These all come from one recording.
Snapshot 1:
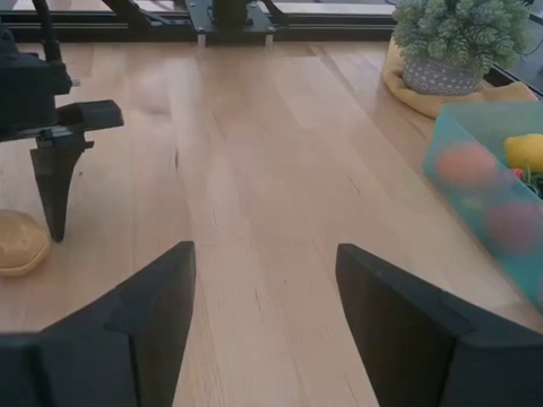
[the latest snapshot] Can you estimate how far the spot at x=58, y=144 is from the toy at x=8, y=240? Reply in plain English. Close to 71 millimetres.
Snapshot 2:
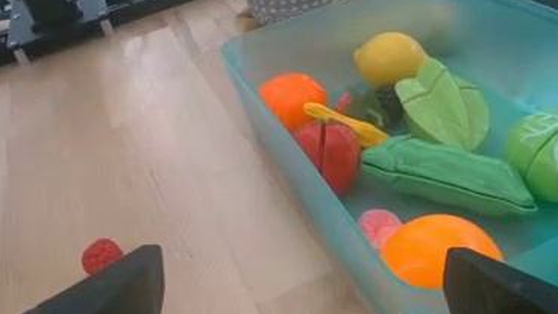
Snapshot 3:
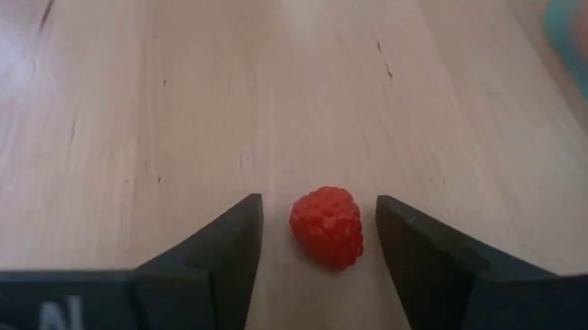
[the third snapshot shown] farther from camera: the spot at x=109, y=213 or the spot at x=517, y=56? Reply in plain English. That would be the spot at x=517, y=56.
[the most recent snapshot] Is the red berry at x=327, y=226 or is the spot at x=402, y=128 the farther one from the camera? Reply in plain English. I think the spot at x=402, y=128.
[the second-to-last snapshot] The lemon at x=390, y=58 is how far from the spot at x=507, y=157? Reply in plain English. Roughly 125 millimetres.
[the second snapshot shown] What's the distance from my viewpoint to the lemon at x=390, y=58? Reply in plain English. Roughly 365 millimetres.
